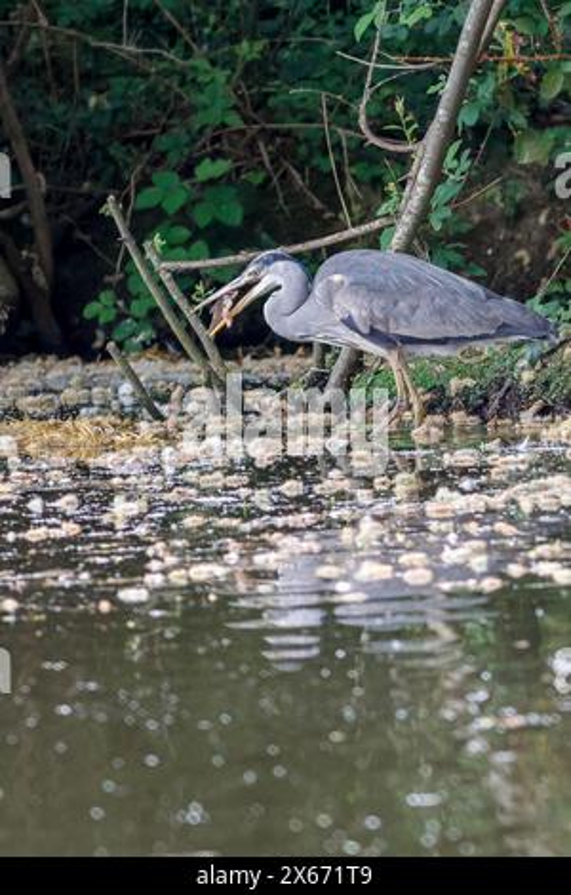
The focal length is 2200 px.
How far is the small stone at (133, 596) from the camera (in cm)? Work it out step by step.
Edges: (116, 596), (149, 595)
True span ≈ 8.7 cm
Span in pixels = √((149 − 116)² + (596 − 595)²) = 33 px
Depth = focal length × true span ÷ span in pixels = 2200 × 8.7 ÷ 33 = 580.0 cm
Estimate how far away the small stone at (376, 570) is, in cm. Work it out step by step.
Edges: (355, 572), (393, 570)
True span ≈ 10.2 cm
Span in pixels = √((393 − 355)² + (572 − 570)²) = 38 px
Depth = focal length × true span ÷ span in pixels = 2200 × 10.2 ÷ 38 = 590.5 cm
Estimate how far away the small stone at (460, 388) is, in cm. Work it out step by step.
Edges: (447, 393), (475, 380)
True span ≈ 14.2 cm
Span in pixels = √((475 − 447)² + (393 − 380)²) = 31 px
Depth = focal length × true span ÷ span in pixels = 2200 × 14.2 ÷ 31 = 1007.7 cm
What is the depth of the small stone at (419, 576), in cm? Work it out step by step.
Edges: (402, 576), (432, 576)
True span ≈ 8.0 cm
Span in pixels = 432 − 402 = 30 px
Depth = focal length × true span ÷ span in pixels = 2200 × 8.0 ÷ 30 = 586.7 cm
